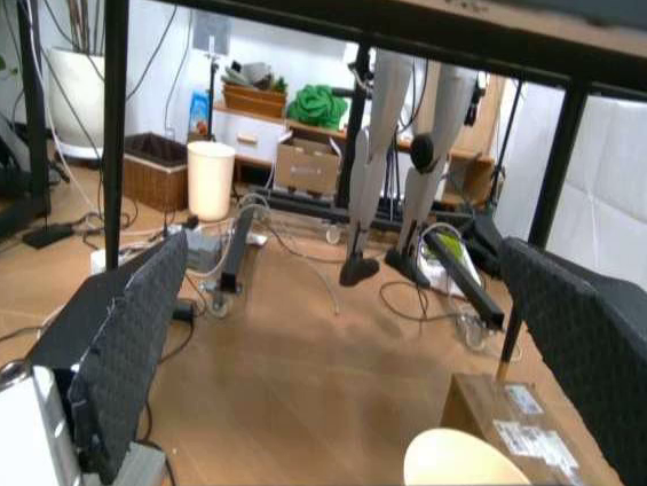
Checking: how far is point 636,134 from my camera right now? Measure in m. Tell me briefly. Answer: Point 636,134 is at a depth of 1.57 m.
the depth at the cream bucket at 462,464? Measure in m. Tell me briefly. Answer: The cream bucket at 462,464 lies at roughly 0.69 m from the camera.
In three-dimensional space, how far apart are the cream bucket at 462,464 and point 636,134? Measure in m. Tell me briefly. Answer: Measured point to point, the cream bucket at 462,464 and point 636,134 are 1.50 m apart.
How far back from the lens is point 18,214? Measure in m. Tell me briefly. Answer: The distance between the lens and point 18,214 is 1.45 m.
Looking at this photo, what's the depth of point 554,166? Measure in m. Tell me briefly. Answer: The distance between the lens and point 554,166 is 1.02 m.
